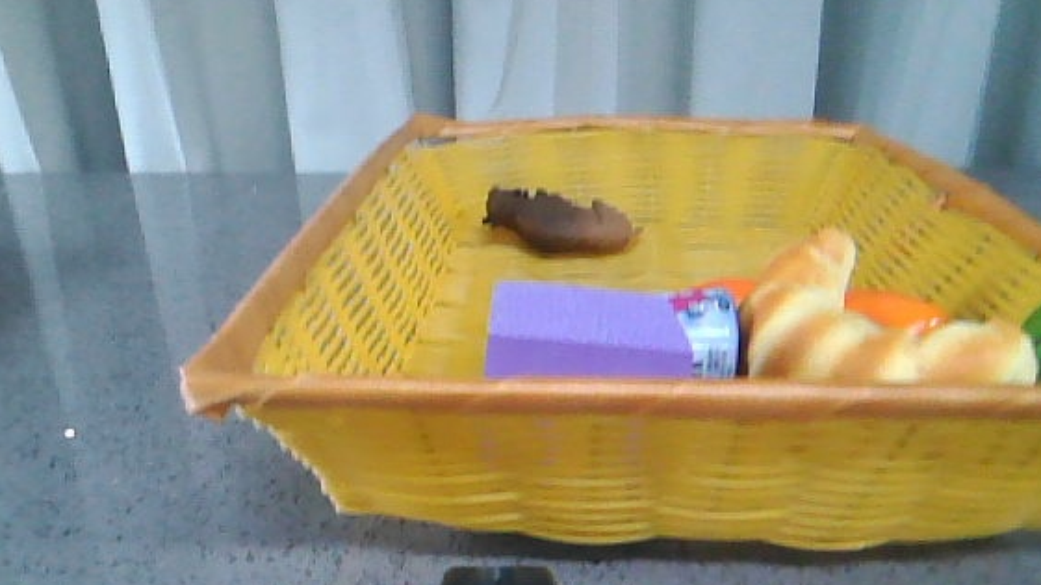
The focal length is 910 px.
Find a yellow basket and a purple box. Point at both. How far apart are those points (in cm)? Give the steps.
Yellow basket: at (347, 350), depth ≈ 33.8 cm
Purple box: at (550, 329), depth ≈ 28.2 cm
Offset across the image ≈ 7.2 cm
Depth offset = 33.8 − 28.2 = 5.6 cm
Straight-line distance = √(offset across the image² + depth offset²) = √(7.2² + 5.6²) = 9.1 cm
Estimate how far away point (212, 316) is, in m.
0.469
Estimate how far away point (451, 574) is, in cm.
10.9
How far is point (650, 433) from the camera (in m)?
0.241
